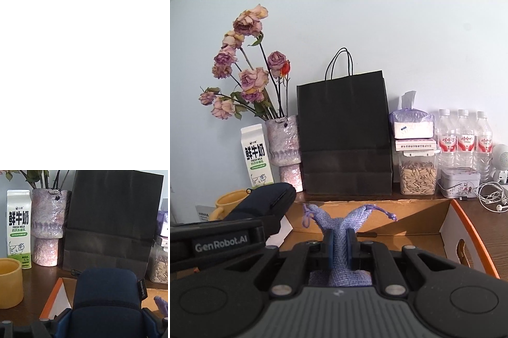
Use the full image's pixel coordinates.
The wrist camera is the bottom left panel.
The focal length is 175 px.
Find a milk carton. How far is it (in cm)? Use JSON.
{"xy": [18, 229], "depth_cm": 43.1}
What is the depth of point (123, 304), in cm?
13.7
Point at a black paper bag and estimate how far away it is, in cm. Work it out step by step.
Position in the image: (113, 220)
Edges: (67, 216), (155, 229)
Size in the image = √((155 − 67)² + (229 − 216)²) = 89 px
Physical size ≈ 25.5 cm
Depth = focal length × physical size / size in the image = 175 × 25.5 / 89 = 50.1 cm
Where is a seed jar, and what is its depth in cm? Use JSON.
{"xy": [165, 266], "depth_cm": 51.1}
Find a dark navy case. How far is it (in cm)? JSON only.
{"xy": [105, 299], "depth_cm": 14.0}
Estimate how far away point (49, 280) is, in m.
0.451
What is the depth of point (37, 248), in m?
0.514
